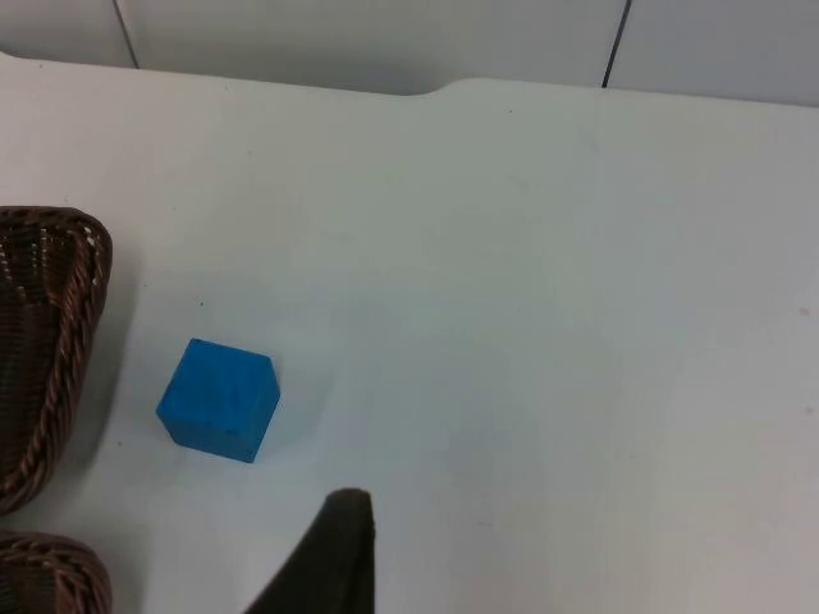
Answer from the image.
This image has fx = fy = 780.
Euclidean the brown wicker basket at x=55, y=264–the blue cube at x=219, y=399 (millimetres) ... 146
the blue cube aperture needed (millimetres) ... 62
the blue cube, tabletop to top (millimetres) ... 49
